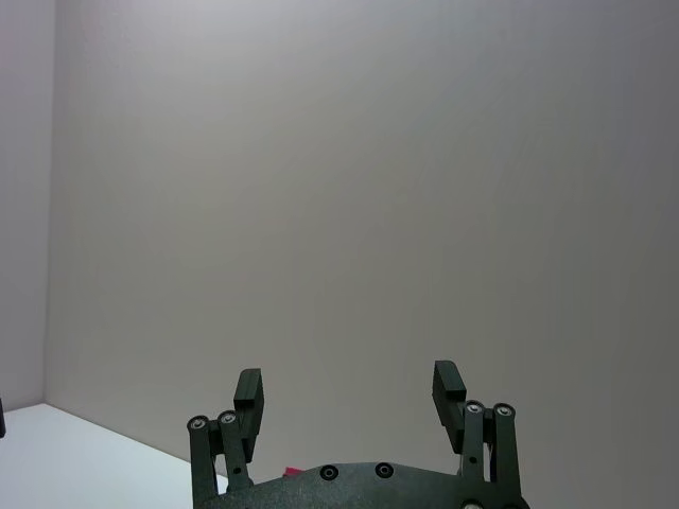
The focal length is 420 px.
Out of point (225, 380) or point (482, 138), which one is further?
point (225, 380)

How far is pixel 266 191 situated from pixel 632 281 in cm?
38.1

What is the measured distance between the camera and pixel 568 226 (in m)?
0.345

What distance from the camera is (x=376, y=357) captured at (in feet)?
1.433

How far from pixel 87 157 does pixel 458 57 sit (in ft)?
2.038

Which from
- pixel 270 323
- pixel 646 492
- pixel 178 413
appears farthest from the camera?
pixel 178 413

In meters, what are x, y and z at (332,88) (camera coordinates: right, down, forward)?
(-0.005, -0.186, 0.465)

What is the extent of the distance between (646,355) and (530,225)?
13.1cm

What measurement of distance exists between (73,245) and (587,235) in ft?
2.515

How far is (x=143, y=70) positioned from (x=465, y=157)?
0.508 meters

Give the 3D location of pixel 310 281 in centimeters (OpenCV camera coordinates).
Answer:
(-3.1, 3.1, 48.0)

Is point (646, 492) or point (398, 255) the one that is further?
point (398, 255)

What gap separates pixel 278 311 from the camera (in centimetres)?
50.2

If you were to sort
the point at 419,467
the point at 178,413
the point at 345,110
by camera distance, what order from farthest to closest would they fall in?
the point at 178,413, the point at 345,110, the point at 419,467

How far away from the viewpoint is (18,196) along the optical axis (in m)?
0.668

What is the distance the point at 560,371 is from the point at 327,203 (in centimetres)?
28.0

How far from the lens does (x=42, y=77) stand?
0.685m

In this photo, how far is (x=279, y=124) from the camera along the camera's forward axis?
500mm

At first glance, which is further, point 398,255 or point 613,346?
point 398,255

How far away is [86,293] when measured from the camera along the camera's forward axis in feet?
2.303

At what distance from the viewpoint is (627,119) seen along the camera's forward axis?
1.061ft

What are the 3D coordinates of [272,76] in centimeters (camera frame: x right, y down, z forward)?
(-7.9, -21.7, 50.6)

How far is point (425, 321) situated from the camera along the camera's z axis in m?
0.409
